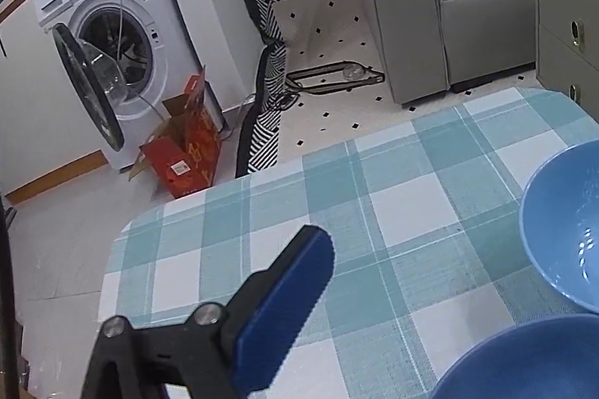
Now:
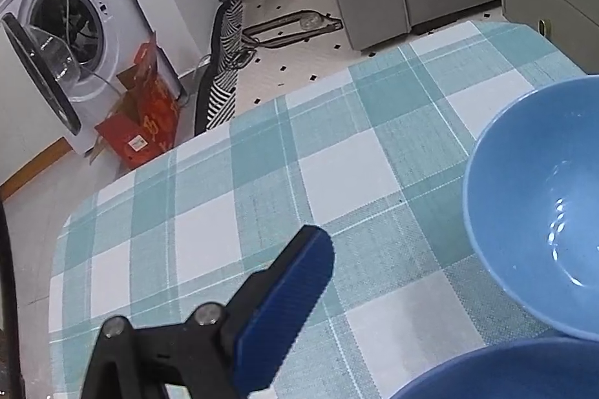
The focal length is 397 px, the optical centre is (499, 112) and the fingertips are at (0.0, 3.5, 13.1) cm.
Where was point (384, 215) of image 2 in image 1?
[445, 240]
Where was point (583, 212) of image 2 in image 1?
out of view
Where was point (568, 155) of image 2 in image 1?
[595, 197]
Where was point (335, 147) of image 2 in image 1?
[402, 185]
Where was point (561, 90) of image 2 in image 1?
[591, 148]
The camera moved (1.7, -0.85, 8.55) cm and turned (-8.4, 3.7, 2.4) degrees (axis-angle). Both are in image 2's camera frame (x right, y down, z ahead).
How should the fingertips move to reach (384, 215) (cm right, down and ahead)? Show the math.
Match in image 1: (445, 240)
Lens distortion: too large to triangulate
Estimated depth ≈ 28.9 cm
Right of the camera ≈ -8.9 cm
Down from the camera ≈ 7.9 cm
From the fingertips = (right, down, depth) - fingertips = (-8.9, 7.9, 28.9) - (0.0, 3.5, 13.1) = (-8.9, 4.4, 15.8) cm
Between the fingers? no
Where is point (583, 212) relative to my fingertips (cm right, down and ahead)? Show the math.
Match in image 1: out of view, so can't triangulate
Estimated depth ≈ 26.3 cm
Right of the camera ≈ 5.8 cm
Down from the camera ≈ 6.9 cm
From the fingertips = (right, down, depth) - fingertips = (5.8, 6.9, 26.3) - (0.0, 3.5, 13.1) = (5.8, 3.4, 13.2) cm
Between the fingers? no
